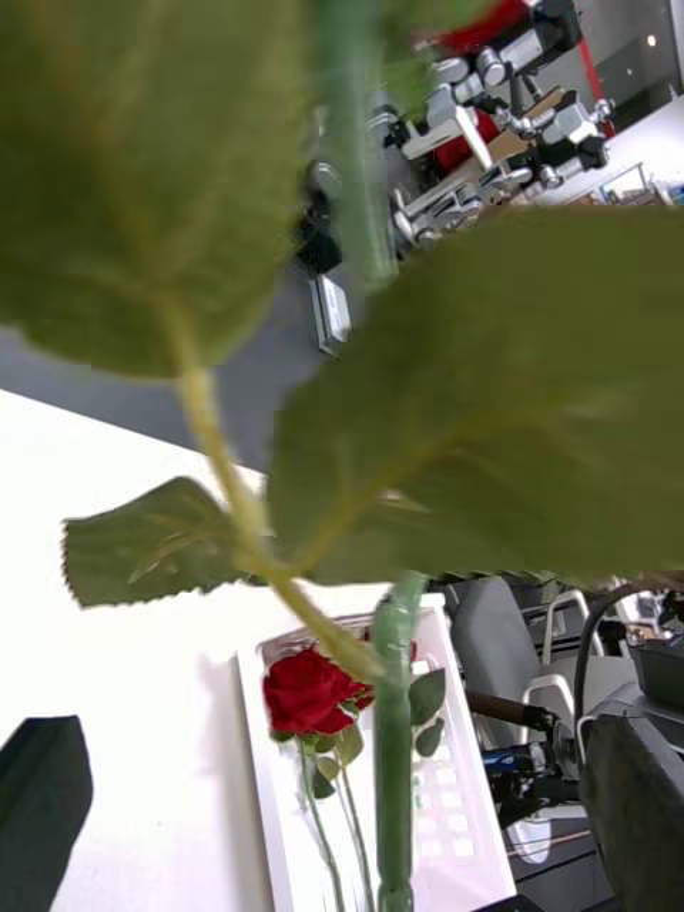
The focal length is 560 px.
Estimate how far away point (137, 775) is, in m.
0.438
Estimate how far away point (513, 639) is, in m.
1.917
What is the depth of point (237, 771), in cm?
51.3
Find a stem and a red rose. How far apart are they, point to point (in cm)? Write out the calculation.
Stem: at (331, 862), depth ≈ 54.5 cm
Red rose: at (305, 691), depth ≈ 51.2 cm
Difference across the image ≈ 18.6 cm
Depth difference = 54.5 - 51.2 = 3.3 cm
Distance = √(difference across the image² + depth difference²) = √(18.6² + 3.3²) = 18.9 cm
